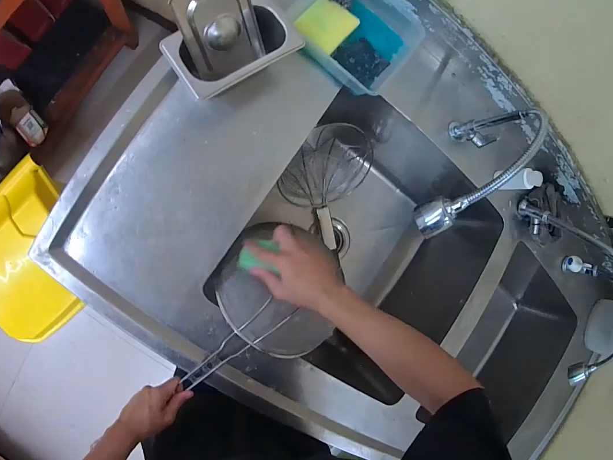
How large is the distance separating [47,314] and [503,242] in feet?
3.58

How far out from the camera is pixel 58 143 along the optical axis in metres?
1.15

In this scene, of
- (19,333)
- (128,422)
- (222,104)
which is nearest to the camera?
(128,422)

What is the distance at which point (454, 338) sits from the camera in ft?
2.18

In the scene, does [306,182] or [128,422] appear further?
[306,182]

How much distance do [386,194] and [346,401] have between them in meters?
0.55

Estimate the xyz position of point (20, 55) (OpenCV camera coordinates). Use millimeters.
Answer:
(-1048, -659, 880)

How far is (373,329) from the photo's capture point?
0.46 metres

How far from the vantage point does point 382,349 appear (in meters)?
0.44

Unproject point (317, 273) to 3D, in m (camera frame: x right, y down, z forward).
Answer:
(0.017, 0.063, 0.511)

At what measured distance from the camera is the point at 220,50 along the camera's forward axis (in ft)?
1.51

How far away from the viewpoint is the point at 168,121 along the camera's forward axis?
501 mm

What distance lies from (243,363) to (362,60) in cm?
55.8

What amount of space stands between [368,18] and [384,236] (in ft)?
2.02

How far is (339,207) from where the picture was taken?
91.1 centimetres

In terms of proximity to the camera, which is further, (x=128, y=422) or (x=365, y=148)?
(x=365, y=148)

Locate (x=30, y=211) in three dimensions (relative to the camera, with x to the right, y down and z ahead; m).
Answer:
(-0.652, -0.037, 0.658)

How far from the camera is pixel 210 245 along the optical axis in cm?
53.3

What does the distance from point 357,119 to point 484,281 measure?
469 millimetres

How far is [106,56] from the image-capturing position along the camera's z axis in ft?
3.62

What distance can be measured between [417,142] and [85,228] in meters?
0.86

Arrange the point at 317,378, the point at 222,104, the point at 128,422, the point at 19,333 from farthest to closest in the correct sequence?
the point at 19,333 > the point at 317,378 > the point at 222,104 > the point at 128,422
